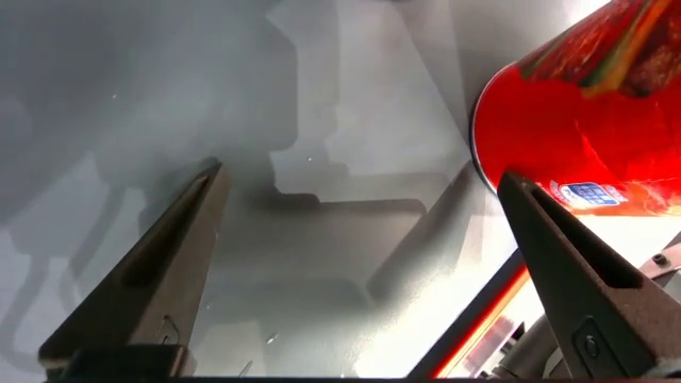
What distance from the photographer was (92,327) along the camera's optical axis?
67 mm

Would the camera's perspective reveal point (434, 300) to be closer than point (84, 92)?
No

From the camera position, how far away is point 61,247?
0.354ft

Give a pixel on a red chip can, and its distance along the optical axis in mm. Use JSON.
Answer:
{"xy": [580, 117], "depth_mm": 94}

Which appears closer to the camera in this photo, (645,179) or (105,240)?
(645,179)

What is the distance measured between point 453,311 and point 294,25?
0.13 m

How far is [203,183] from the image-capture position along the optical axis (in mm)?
108

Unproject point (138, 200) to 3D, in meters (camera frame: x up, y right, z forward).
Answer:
(0.000, -0.064, 0.112)

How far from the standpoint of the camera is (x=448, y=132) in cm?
13.8

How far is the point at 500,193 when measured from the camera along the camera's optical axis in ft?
0.41

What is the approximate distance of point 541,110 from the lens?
0.11 metres

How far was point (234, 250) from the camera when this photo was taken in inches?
4.70

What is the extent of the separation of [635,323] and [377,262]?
0.259 feet

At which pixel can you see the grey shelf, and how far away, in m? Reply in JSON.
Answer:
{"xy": [160, 86], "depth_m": 0.113}

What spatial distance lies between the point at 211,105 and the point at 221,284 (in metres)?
0.06

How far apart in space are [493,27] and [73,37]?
0.15 metres

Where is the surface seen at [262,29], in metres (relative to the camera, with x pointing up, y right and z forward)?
(0.058, -0.026, 0.118)

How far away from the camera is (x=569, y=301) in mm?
88

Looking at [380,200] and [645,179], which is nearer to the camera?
[645,179]
